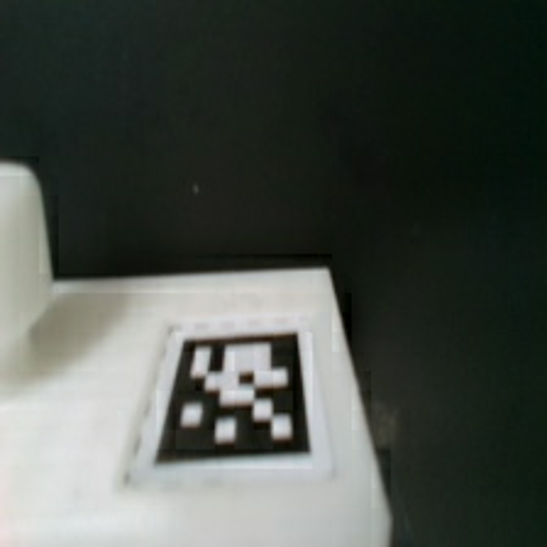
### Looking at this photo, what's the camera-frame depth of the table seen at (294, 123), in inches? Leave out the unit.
3.2

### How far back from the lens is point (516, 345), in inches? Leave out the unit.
3.7

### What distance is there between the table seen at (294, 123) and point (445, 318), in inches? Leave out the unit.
1.8

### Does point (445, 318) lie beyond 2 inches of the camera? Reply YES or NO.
YES

